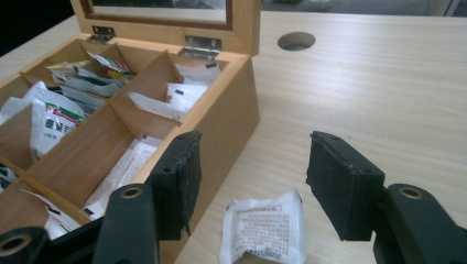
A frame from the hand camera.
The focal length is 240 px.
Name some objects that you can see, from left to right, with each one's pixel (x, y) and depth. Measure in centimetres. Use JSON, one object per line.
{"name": "white tea bag packet", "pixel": [54, 116], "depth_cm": 19.0}
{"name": "white tea bag packet", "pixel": [58, 223], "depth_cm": 14.9}
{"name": "white tea bag packet", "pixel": [139, 152], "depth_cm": 17.7}
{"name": "white tea bag packet", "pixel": [143, 102], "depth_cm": 17.1}
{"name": "wooden tea box", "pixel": [151, 42], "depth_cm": 22.8}
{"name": "white tea bag packet", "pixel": [181, 102], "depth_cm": 20.5}
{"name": "white tea bag packet", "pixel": [186, 80], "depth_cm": 22.3}
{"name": "white tea bag packet", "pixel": [196, 90], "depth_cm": 20.7}
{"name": "white tea bag packet", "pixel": [204, 74], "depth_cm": 20.3}
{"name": "white tea bag packet", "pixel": [270, 229], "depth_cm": 15.2}

